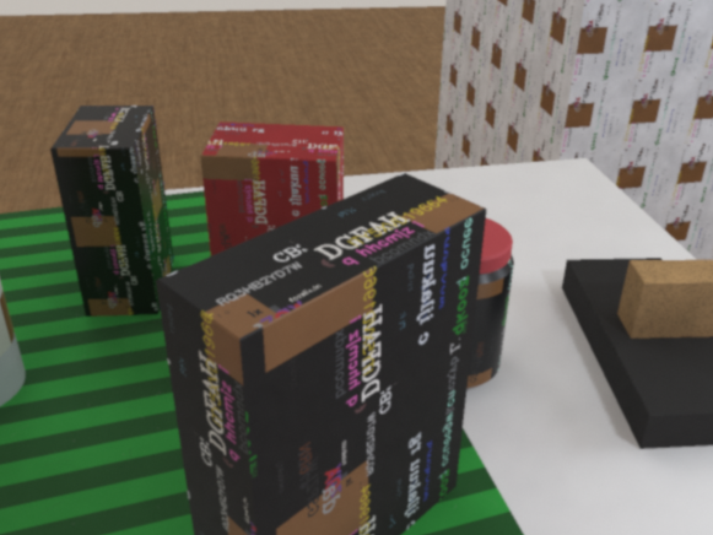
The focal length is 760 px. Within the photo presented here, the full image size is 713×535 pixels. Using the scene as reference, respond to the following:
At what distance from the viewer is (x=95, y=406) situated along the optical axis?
0.594 m

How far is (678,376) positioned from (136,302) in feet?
1.490

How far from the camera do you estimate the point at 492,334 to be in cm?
58.1

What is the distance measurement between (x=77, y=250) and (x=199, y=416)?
0.333 m

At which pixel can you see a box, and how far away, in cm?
[322,388], 36.6 cm

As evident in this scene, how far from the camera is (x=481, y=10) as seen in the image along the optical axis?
169.2cm

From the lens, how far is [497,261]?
0.548 m

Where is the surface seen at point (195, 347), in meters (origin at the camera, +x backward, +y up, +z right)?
(-0.344, -0.035, -0.071)

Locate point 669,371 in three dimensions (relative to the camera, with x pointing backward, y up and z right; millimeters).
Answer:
(-578, -80, 241)

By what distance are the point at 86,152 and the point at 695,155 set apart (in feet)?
4.000

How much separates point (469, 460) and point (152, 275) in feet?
1.025

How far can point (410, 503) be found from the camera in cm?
48.4

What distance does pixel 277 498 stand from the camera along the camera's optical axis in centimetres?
37.6

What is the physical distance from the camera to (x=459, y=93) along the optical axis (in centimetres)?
190.0

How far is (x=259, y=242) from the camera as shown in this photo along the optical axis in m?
0.375
